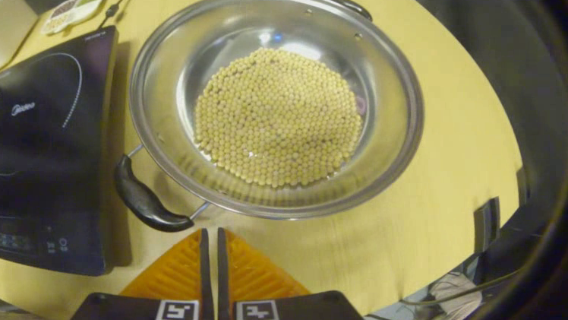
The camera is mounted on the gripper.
Q1. Work out how far point [170, 233] is from point [145, 227]. (Unit: centimetres)
A1. The direct distance between point [170, 233] and point [145, 227] works out to 2.6cm.

Q2. How far back from the lens is point [192, 40]? (Unit: centimetres)
A2. Relative to the camera, point [192, 40] sits at a depth of 22.3cm.

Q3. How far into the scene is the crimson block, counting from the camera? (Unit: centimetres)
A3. I don't see a crimson block.

Q4. At which pixel can you see the flat black induction cooktop, and how far away, in centimetres?
A4. [42, 152], 15.3cm

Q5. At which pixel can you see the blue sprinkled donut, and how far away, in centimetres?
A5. There isn't a blue sprinkled donut in this view.

